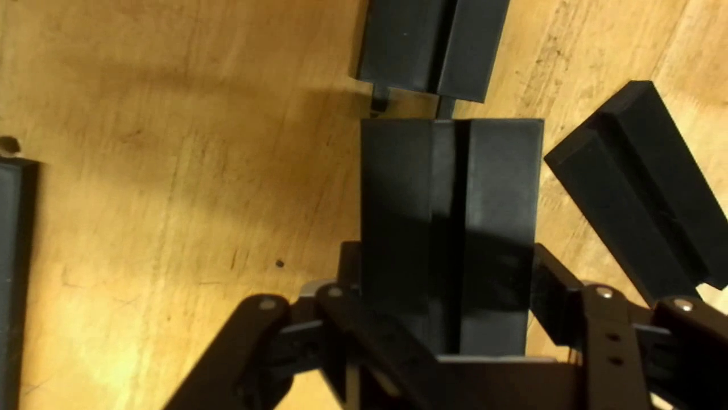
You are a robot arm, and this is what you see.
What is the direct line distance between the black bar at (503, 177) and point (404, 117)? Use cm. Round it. About 9 centimetres
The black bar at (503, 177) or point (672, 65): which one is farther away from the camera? Point (672, 65)
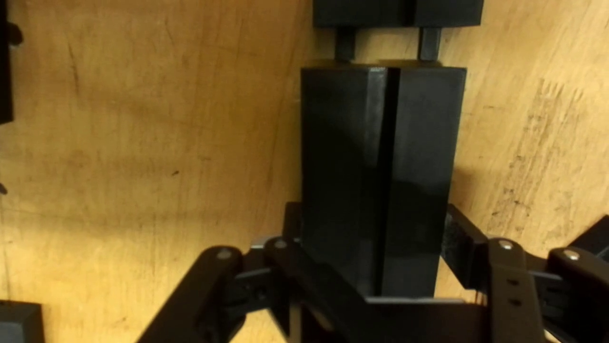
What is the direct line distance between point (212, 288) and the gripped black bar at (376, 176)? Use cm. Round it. About 8 centimetres
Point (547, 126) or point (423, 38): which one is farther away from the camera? Point (547, 126)
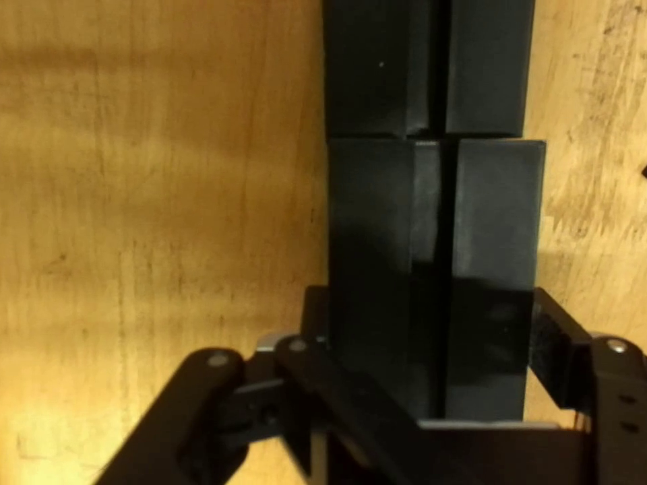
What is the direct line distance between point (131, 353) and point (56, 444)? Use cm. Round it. About 5 centimetres
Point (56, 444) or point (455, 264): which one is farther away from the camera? Point (56, 444)
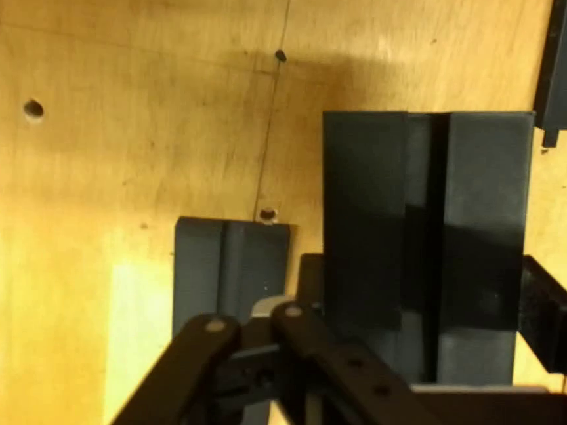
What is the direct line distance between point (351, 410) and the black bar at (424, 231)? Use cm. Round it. About 8 centimetres
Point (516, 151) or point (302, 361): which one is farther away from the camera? Point (516, 151)
